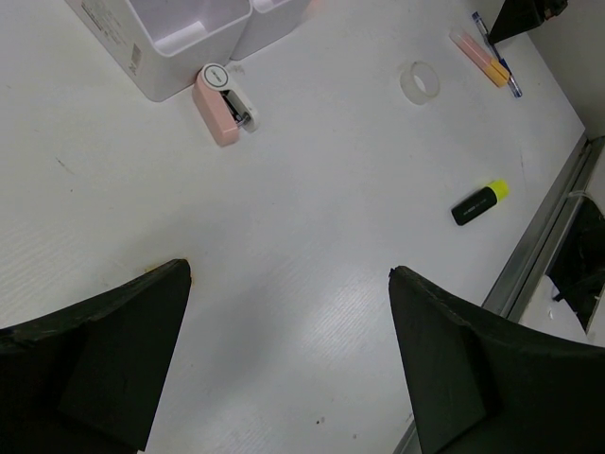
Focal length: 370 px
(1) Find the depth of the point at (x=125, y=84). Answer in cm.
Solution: Close to 31.0 cm.
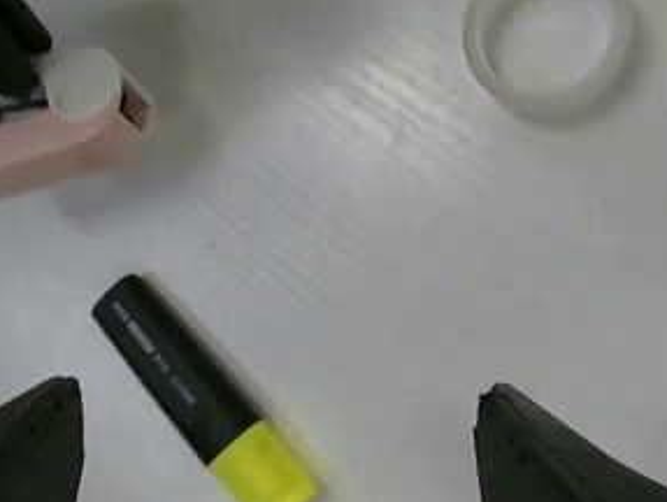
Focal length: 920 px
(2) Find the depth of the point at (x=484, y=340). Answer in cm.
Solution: Close to 30.9 cm.
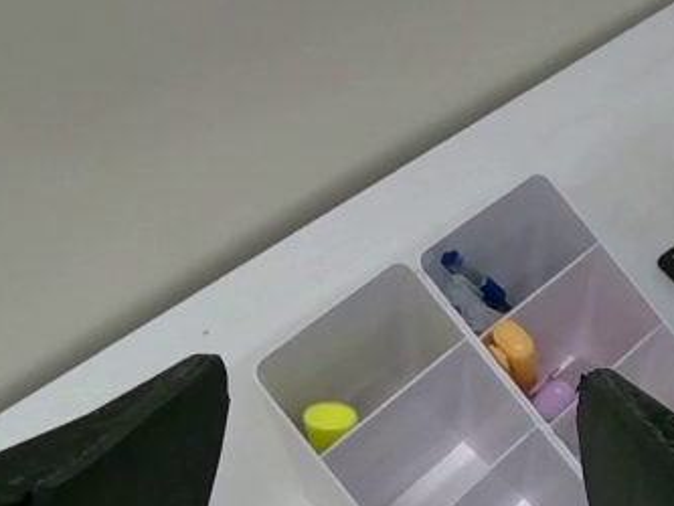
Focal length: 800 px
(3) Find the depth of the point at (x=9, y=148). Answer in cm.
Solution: Close to 41.9 cm.
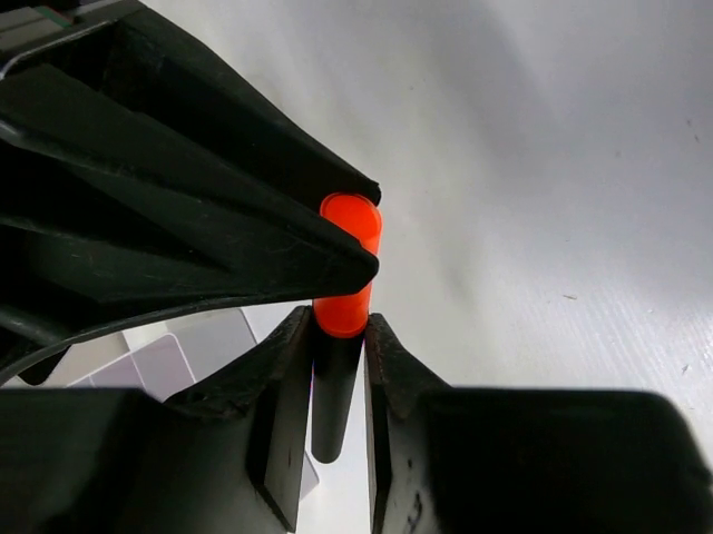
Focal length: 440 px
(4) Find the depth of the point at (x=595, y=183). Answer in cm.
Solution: Close to 20.6 cm.
